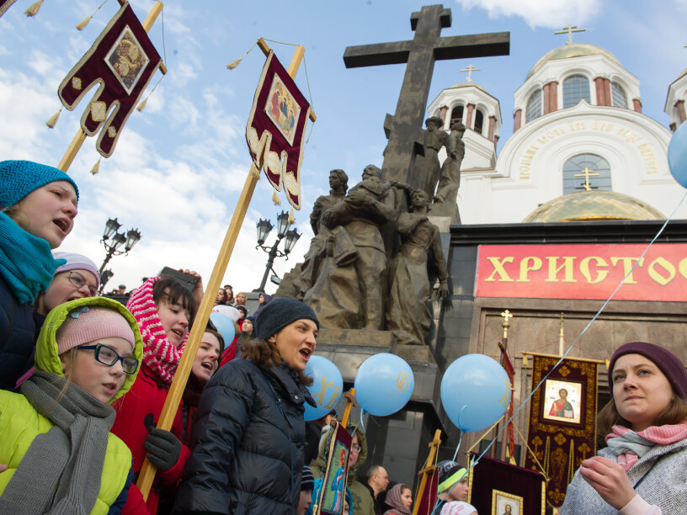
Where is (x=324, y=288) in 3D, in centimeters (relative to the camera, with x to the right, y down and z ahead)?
(-26, 43, 731)

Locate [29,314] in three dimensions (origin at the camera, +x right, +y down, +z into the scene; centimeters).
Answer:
(-111, 20, 186)

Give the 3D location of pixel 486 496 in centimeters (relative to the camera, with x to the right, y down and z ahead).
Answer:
(112, 188, 406)

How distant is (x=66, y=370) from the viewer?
184 cm

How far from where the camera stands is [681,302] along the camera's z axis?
7.75 m

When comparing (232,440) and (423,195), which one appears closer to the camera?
(232,440)

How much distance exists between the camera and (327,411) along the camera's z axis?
405 cm

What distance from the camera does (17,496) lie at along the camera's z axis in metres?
1.51

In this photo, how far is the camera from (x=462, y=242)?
933cm

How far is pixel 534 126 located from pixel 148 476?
27.9 metres

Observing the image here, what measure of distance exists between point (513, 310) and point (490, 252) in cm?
117

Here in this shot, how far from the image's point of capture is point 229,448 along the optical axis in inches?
84.4

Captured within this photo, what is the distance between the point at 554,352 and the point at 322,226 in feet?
13.5

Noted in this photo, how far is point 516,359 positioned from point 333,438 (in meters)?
5.67

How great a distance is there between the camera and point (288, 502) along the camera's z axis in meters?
2.23

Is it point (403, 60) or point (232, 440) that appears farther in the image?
point (403, 60)

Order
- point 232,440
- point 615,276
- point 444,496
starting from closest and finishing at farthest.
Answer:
point 232,440 → point 444,496 → point 615,276

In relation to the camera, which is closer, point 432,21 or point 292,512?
point 292,512

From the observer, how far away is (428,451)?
6.01 metres

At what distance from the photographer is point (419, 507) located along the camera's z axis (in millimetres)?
4223

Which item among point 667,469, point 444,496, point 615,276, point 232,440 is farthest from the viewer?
point 615,276

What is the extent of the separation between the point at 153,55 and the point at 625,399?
407 cm

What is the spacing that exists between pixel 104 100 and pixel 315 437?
282cm
